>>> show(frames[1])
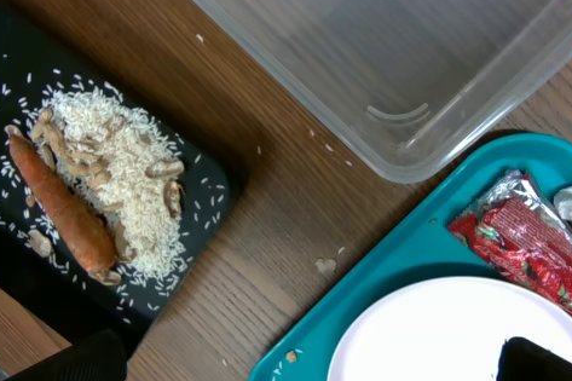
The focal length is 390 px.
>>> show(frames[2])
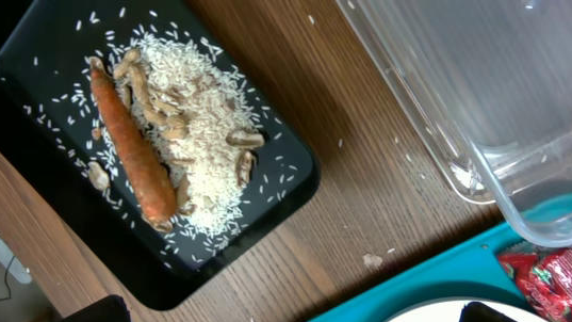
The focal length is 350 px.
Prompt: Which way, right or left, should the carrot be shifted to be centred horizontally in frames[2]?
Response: right

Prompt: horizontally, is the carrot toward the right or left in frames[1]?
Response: left

